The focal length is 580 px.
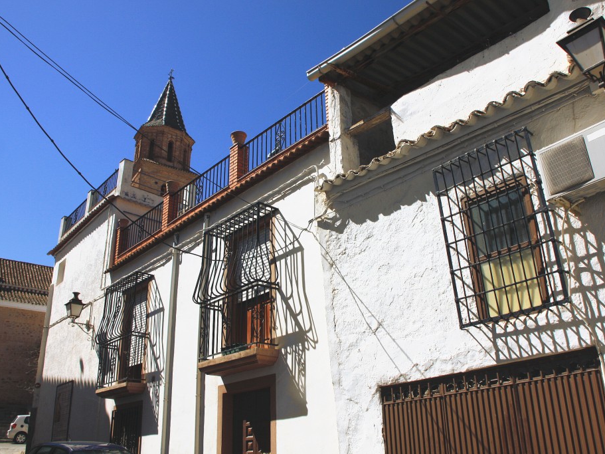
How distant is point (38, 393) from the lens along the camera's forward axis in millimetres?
14548

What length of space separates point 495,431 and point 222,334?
4476 millimetres

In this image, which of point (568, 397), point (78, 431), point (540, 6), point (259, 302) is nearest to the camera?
point (568, 397)

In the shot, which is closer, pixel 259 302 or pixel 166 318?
pixel 259 302

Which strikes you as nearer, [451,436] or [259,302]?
[451,436]

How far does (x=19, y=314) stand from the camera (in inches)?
973

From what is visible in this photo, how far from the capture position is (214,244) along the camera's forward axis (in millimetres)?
9599

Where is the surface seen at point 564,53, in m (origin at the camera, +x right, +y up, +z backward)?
(2.52, 1.67, -5.53)

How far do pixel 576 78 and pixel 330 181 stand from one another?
2.97m

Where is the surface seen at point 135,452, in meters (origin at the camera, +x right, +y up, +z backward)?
(-2.83, -3.81, -9.89)

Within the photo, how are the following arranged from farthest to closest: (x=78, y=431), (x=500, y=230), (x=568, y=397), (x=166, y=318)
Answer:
(x=78, y=431), (x=166, y=318), (x=500, y=230), (x=568, y=397)

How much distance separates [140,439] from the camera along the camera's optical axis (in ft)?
32.3

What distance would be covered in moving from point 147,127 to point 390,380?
2006cm

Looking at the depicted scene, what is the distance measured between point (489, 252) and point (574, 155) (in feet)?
4.19

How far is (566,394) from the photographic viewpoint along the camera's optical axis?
14.7ft

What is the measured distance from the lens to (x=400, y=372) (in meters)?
5.73

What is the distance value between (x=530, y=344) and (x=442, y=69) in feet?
14.6

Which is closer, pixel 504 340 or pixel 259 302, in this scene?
pixel 504 340

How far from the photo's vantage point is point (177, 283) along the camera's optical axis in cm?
1020

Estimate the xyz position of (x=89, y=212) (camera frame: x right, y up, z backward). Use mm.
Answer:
(-5516, 379, -15165)

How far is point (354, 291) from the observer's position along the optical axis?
6.50 m

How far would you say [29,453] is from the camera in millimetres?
8304

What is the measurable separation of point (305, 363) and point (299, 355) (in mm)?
165
